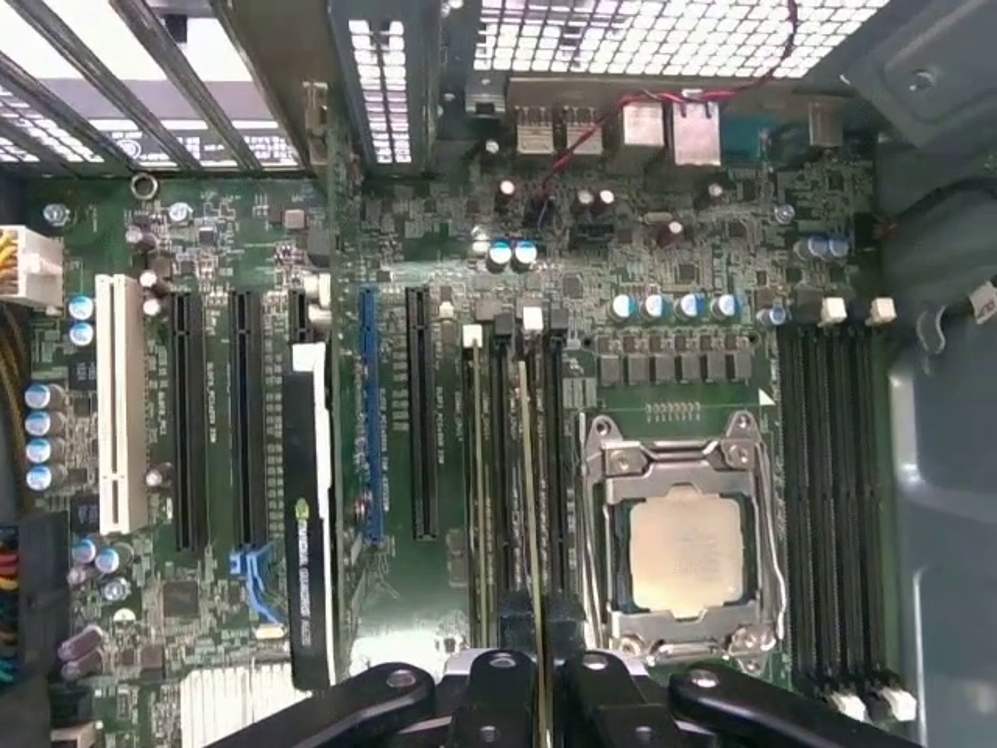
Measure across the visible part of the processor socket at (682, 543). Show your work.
Physical span ~ 6.9 cm
Opposite edges: (598, 549), (775, 537)
Span in the image = sqrt((775 - 598)**2 + (549 - 537)**2) = 177 px
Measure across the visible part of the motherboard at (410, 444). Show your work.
Physical span ~ 26.8 cm
Opposite edges: (50, 468), (785, 421)
Span in the image = sqrt((785 - 50)**2 + (468 - 421)**2) = 737 px
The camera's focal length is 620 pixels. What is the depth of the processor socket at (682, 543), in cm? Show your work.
Distance = focal length * physical span / span in the image = 620 * 6.9 / 177 = 24.2 cm
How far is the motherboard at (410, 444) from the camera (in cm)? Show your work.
Distance = focal length * physical span / span in the image = 620 * 26.8 / 737 = 22.5 cm
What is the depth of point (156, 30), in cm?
13.7
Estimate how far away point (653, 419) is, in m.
0.236
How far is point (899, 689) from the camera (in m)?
0.231
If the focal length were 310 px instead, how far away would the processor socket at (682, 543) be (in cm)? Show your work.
Distance = focal length * physical span / span in the image = 310 * 6.9 / 177 = 12.1 cm
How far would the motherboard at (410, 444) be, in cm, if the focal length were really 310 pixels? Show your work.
Distance = focal length * physical span / span in the image = 310 * 26.8 / 737 = 11.3 cm
